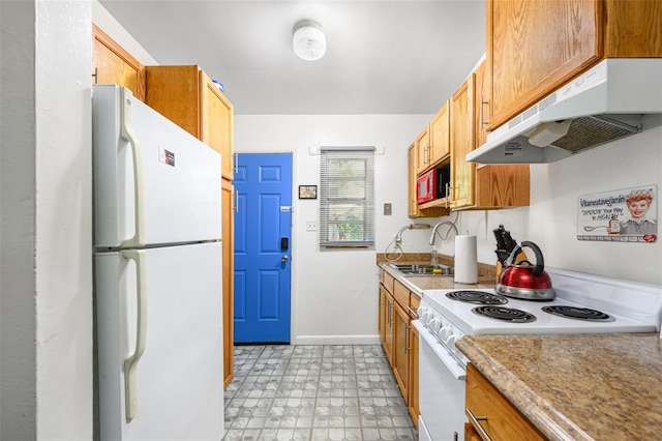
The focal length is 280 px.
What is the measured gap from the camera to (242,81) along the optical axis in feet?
8.02

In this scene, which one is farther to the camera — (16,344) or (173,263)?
(173,263)

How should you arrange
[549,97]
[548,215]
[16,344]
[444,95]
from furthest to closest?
[444,95]
[548,215]
[549,97]
[16,344]

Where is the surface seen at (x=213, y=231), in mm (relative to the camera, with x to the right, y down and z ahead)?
(-602, 56, 1430)

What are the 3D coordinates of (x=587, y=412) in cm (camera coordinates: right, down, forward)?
(43, 32, 46)

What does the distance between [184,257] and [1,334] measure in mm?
545

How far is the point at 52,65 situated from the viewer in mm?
652

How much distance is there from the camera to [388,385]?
7.30 feet

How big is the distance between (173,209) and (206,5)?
137cm

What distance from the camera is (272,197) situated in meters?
3.08

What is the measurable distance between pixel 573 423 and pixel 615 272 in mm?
958

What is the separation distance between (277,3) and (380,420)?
266 centimetres

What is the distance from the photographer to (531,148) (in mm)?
1329

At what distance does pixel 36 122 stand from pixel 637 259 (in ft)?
5.96

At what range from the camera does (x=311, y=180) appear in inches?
122

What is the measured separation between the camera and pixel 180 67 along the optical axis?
5.40ft

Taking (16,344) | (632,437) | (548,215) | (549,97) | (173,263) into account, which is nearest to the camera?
(632,437)

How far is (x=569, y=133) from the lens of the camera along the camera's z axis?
3.42ft

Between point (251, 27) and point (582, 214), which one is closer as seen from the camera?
point (582, 214)

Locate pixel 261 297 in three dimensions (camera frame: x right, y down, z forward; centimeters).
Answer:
(-77, 85, 307)

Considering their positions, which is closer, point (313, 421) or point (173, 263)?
point (173, 263)

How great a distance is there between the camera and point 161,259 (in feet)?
3.15

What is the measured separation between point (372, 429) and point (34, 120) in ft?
6.92
